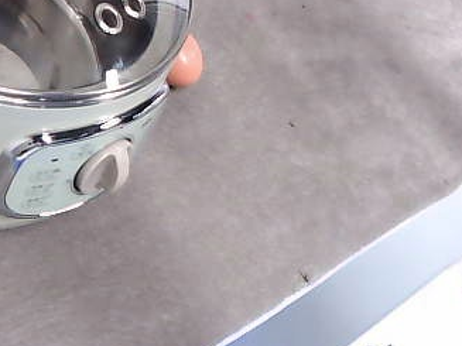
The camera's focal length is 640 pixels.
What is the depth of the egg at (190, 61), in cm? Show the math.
Actual size ~ 4.1 cm
Edge pixels: (178, 87), (198, 46)
Size in pixels = sqrt((198 - 178)**2 + (87 - 46)**2) = 46 px
Distance from the camera = focal length * actual size / size in pixels = 640 * 4.1 / 46 = 57.0 cm
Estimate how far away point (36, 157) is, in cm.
31.2
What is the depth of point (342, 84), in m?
0.663
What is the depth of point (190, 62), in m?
0.542
